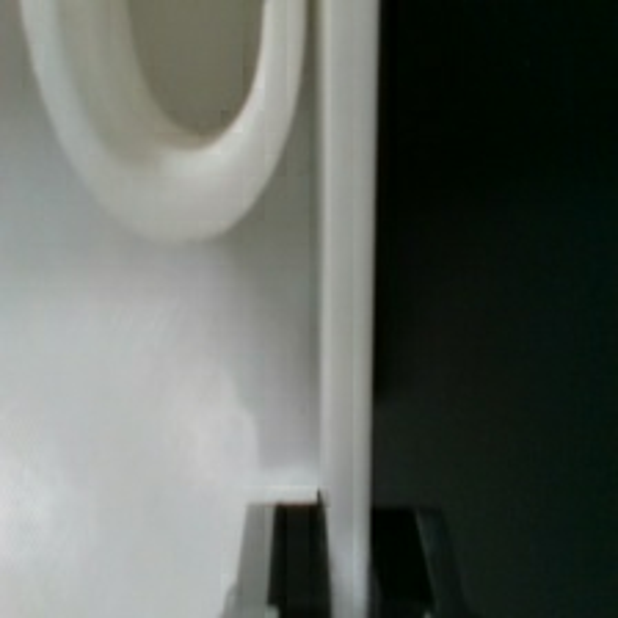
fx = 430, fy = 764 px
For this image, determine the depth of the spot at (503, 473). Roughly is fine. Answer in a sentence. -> The spot at (503, 473) appears at a camera distance of 12 cm.
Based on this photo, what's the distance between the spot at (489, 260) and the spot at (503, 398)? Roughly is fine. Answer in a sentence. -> The actual distance between the spot at (489, 260) and the spot at (503, 398) is close to 2 cm.
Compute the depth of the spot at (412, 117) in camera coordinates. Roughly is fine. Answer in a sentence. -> The spot at (412, 117) sits 10 cm from the camera.
